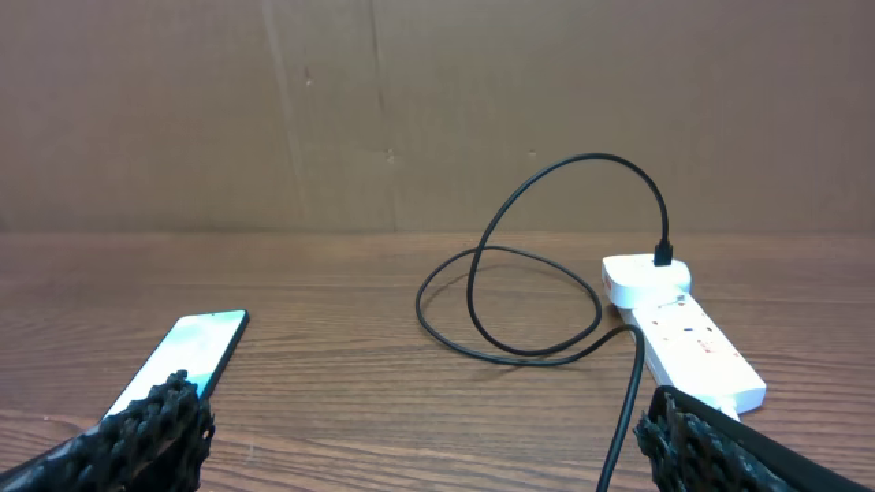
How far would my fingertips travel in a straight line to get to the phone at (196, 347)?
0.401 metres
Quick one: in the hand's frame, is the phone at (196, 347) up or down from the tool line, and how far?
down by 0.193 metres
